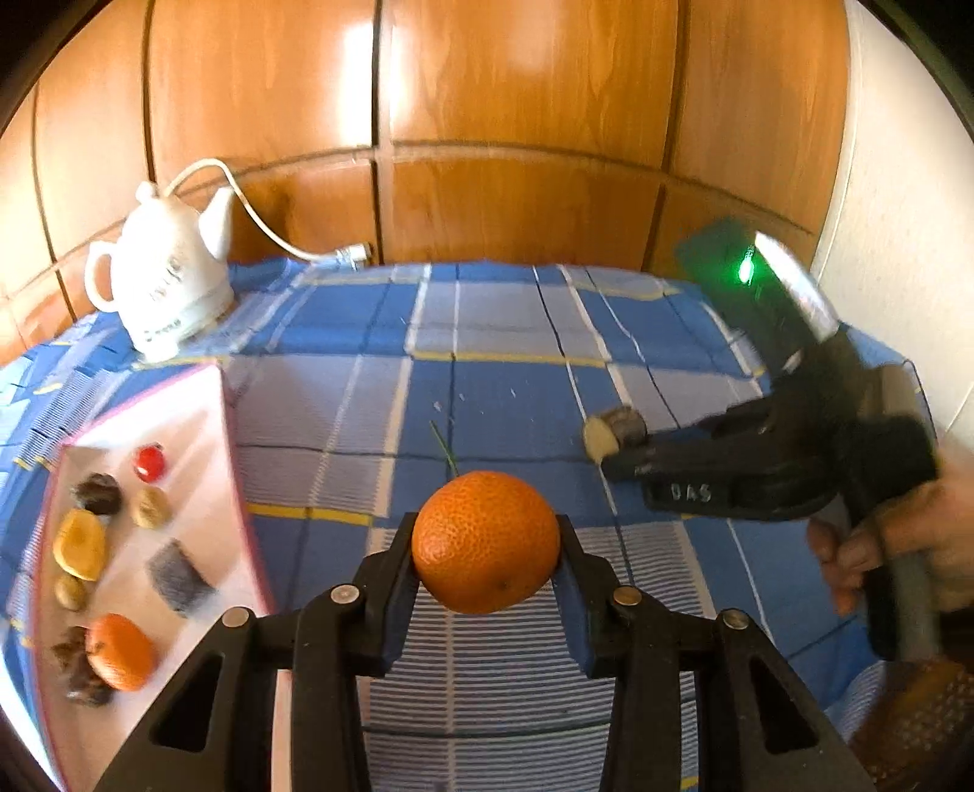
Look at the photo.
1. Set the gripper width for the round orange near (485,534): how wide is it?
The round orange near (485,534) is approximately 3.9 centimeters in width.
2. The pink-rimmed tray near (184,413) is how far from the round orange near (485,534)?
distance from the round orange near (485,534) to the pink-rimmed tray near (184,413) is roughly 27.8 centimeters
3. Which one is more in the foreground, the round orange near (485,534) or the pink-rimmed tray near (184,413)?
Depth-wise, of the round orange near (485,534) and the pink-rimmed tray near (184,413), the nearer is the round orange.
